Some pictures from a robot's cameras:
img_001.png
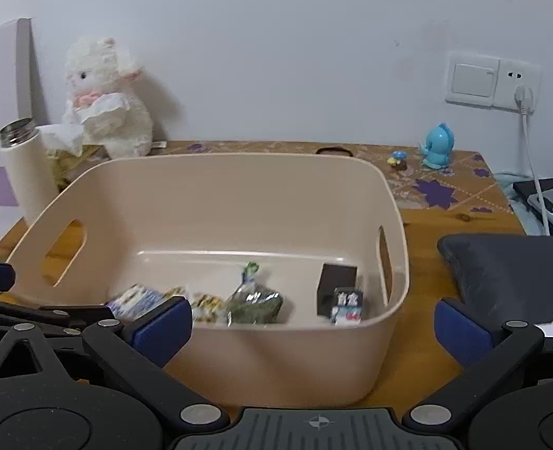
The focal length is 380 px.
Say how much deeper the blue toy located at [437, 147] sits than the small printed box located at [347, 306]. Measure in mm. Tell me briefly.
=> 241mm more distance.
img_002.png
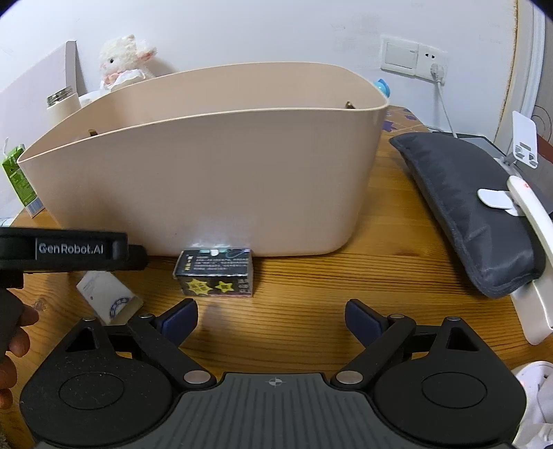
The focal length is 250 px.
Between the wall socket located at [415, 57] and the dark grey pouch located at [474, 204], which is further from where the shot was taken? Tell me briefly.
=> the wall socket
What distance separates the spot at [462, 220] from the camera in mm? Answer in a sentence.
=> It's about 172mm away.
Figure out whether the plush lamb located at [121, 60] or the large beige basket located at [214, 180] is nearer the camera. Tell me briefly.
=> Looks like the large beige basket.
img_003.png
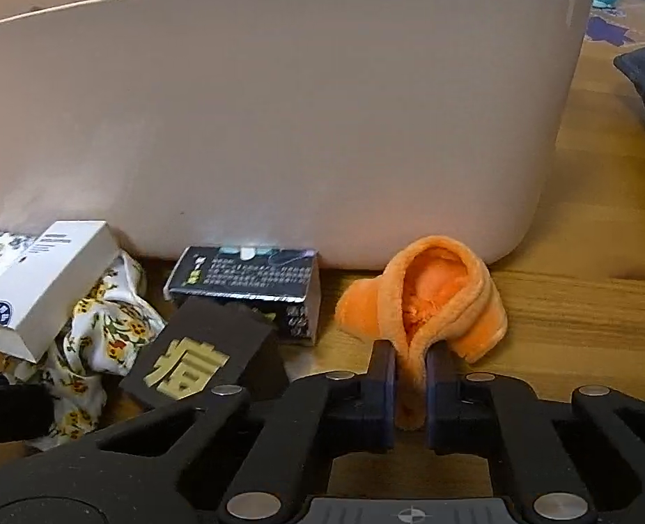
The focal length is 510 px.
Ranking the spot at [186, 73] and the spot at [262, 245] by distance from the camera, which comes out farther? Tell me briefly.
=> Looks like the spot at [262, 245].
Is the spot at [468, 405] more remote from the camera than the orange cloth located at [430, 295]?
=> Nope.
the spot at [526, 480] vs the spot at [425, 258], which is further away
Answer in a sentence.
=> It's the spot at [425, 258].
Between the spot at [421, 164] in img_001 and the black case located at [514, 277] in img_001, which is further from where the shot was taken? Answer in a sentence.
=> It's the spot at [421, 164] in img_001.
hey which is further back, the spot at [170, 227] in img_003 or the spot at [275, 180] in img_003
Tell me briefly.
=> The spot at [170, 227] in img_003, I'd say.
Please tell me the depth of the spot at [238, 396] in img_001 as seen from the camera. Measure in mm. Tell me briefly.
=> Somewhere near 256mm.
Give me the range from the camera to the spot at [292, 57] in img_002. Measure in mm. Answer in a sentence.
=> The spot at [292, 57] in img_002 sits about 460mm away.
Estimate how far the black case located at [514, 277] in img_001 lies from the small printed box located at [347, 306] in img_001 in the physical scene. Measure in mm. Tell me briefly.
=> Straight line: 154mm.
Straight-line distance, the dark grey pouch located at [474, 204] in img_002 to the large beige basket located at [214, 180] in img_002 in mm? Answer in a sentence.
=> I'd say 205mm.
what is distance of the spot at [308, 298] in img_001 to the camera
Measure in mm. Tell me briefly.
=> 369mm from the camera.
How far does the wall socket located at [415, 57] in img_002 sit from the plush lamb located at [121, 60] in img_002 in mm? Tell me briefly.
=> Just about 644mm.
